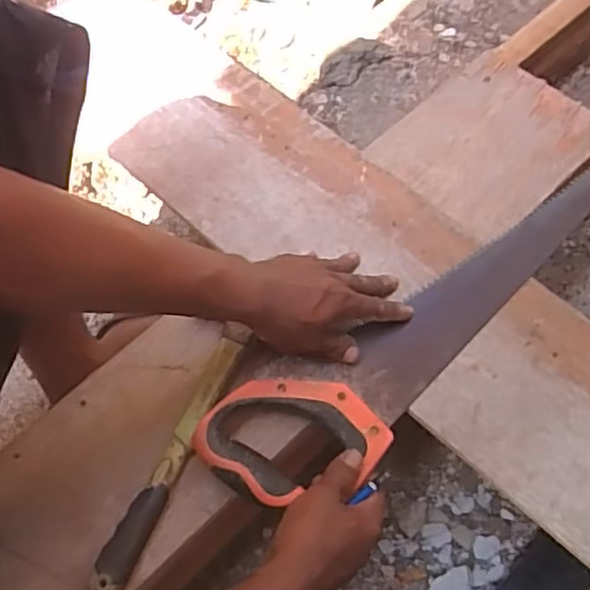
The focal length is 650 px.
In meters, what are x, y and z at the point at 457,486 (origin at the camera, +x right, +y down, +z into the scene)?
(0.174, 0.206, 0.684)

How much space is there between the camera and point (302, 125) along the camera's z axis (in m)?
0.71

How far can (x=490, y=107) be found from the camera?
0.74 meters

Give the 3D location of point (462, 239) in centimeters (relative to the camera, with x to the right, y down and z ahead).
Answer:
(16.0, -5.1, 63.6)

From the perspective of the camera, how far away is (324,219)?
0.65 meters

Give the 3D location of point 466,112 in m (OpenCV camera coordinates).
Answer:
(0.186, -0.196, 0.737)

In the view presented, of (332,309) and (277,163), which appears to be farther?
(277,163)

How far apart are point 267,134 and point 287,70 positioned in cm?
29.4

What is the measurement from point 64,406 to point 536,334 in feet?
1.41

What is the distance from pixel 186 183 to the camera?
67.5cm

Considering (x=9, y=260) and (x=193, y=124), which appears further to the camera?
(x=193, y=124)

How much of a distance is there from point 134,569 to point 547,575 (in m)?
0.41

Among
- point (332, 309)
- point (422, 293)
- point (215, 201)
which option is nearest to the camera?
point (332, 309)

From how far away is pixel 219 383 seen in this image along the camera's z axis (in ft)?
1.85

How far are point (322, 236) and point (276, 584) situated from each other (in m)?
0.34

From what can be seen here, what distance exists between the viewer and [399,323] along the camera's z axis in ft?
1.95

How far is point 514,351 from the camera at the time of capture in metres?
0.58

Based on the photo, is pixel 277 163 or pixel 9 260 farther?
pixel 277 163

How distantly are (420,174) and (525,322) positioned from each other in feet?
0.65

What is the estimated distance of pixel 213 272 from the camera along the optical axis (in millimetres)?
458

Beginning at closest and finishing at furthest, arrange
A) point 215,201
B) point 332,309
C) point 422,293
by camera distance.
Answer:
point 332,309, point 422,293, point 215,201

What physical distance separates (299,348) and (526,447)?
0.20m

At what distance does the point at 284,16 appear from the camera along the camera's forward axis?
3.328 feet
